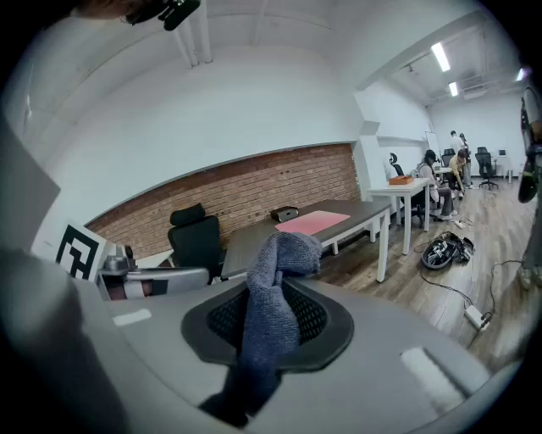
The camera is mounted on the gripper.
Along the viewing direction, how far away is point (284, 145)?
Approx. 121.0 cm

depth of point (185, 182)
Approx. 114.7 cm

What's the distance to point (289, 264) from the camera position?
Approx. 9.6 cm

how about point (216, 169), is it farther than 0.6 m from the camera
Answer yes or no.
Yes

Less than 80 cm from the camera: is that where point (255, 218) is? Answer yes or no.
No

